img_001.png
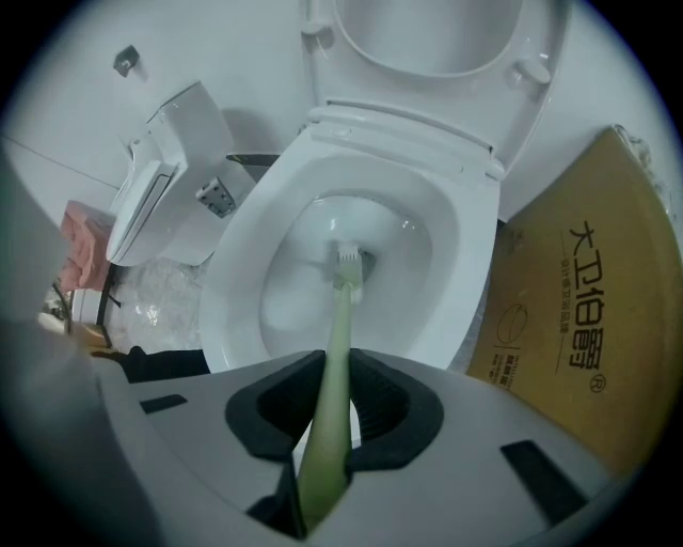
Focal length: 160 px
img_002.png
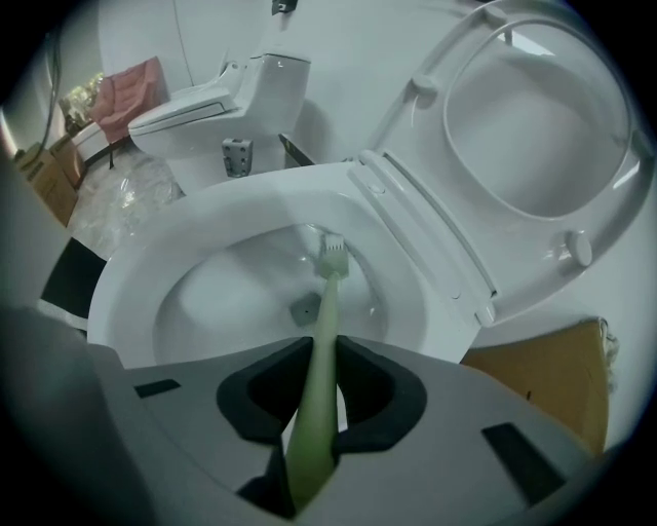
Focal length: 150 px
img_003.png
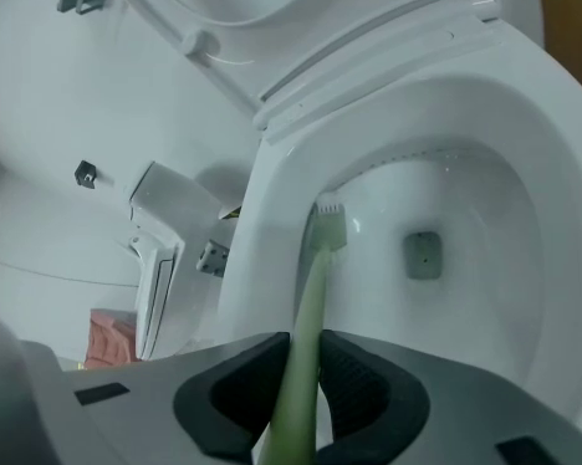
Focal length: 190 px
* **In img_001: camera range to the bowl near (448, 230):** 192 mm
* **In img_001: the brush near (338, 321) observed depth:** 132 mm
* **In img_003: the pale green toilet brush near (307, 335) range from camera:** 105 mm
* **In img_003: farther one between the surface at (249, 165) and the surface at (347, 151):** The surface at (249, 165)
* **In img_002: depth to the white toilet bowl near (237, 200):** 171 mm
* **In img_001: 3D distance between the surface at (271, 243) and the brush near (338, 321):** 180 mm
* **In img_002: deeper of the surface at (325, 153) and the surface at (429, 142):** The surface at (325, 153)
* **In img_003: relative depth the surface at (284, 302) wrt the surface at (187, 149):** -541 mm
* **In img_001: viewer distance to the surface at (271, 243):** 246 mm
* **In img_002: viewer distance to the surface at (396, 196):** 219 mm
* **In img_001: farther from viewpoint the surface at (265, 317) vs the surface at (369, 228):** The surface at (369, 228)
